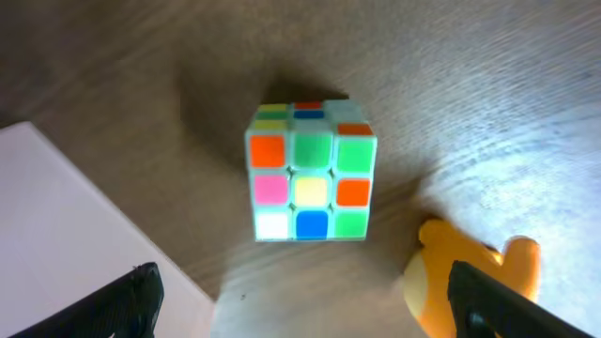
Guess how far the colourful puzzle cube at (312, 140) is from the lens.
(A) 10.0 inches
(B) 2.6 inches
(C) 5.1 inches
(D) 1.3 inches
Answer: C
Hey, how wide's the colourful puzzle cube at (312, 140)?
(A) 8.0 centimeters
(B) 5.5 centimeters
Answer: B
